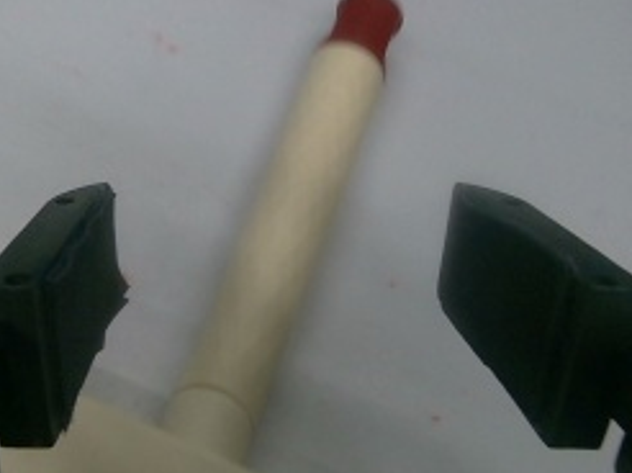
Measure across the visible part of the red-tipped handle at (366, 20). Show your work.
Actual span: about 2.2 cm
Edge pixels: (337, 9), (397, 32)
Span in the image = sqrt((397 - 337)^2 + (32 - 9)^2) = 64 px
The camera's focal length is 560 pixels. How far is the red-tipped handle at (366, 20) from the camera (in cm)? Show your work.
Depth = focal length * actual span / span in the image = 560 * 2.2 / 64 = 19.2 cm
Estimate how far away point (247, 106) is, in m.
0.182
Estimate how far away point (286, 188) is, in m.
0.163
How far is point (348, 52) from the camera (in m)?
0.179
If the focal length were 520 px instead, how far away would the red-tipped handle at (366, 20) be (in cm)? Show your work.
Depth = focal length * actual span / span in the image = 520 * 2.2 / 64 = 17.9 cm
